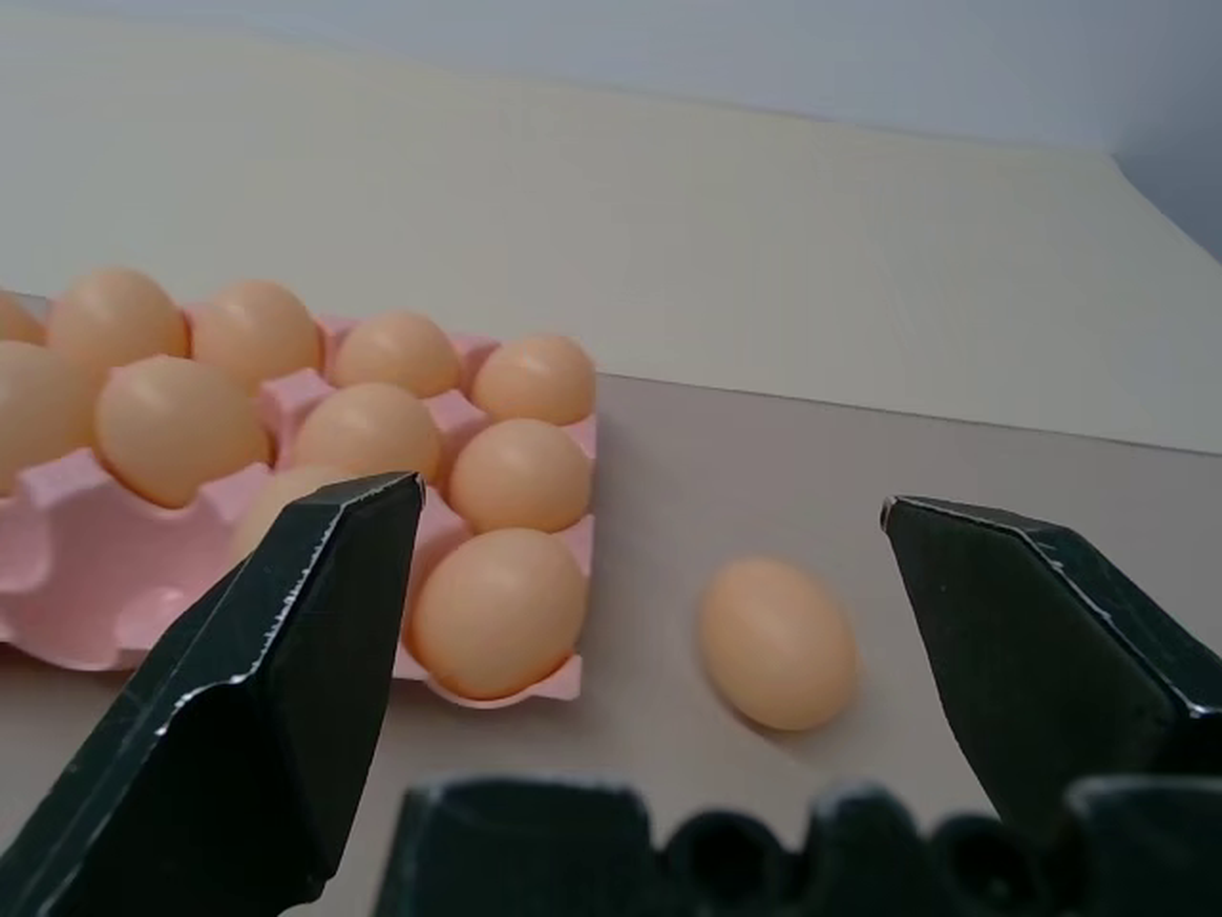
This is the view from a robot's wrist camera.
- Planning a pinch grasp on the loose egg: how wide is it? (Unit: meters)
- 0.048 meters
